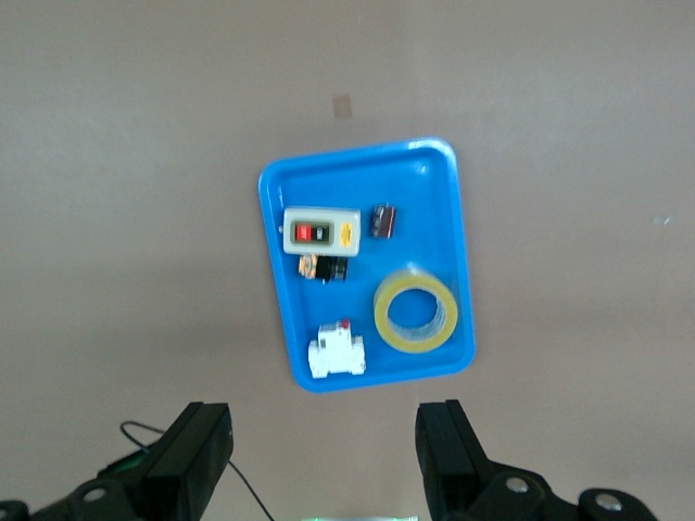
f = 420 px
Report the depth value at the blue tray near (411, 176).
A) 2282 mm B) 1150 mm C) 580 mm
C) 580 mm
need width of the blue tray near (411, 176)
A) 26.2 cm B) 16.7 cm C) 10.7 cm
A) 26.2 cm
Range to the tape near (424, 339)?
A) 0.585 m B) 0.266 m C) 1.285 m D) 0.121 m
A) 0.585 m
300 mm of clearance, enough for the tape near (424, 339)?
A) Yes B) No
A) Yes
